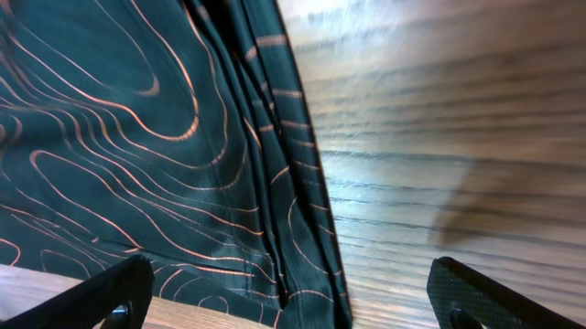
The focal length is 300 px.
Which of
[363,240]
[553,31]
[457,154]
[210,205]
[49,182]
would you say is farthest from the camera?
[49,182]

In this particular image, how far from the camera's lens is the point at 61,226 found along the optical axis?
0.204 m

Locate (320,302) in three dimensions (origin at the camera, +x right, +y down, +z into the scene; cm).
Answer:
(1.4, 6.7, 14.2)

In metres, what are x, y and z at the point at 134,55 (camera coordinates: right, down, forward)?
(-0.056, -0.039, 0.106)

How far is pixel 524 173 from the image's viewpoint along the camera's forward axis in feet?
0.259

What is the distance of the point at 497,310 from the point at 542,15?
0.064 m

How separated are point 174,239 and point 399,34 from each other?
145 mm

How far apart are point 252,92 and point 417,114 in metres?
0.050

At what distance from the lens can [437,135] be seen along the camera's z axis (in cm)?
8.2

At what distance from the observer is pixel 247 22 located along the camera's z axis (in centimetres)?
8.6

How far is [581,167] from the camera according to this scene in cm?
7.3

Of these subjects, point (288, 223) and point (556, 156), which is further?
point (288, 223)

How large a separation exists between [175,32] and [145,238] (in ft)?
0.409

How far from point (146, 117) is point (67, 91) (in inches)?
1.60

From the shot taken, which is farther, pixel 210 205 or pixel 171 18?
pixel 210 205

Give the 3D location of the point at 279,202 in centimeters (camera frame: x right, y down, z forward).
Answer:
(-0.4, 1.6, 11.8)

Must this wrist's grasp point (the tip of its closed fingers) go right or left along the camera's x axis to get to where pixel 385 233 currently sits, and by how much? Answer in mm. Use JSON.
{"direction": "right", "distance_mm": 35}

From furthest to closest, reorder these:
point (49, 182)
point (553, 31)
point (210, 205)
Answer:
point (49, 182)
point (210, 205)
point (553, 31)

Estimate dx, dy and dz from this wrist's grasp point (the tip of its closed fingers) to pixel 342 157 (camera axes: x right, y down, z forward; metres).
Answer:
(0.017, -0.037, 0.002)

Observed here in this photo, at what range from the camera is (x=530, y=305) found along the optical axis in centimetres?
6.2

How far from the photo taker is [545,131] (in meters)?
0.072

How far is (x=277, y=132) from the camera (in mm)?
102

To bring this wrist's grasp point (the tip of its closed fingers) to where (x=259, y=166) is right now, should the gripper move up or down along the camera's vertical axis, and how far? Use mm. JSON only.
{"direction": "up", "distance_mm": 34}

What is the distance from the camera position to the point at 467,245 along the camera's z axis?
3.84 inches

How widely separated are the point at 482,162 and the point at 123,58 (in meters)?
0.124

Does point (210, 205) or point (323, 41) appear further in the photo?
point (210, 205)

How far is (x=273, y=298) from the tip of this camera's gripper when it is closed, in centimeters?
7.2
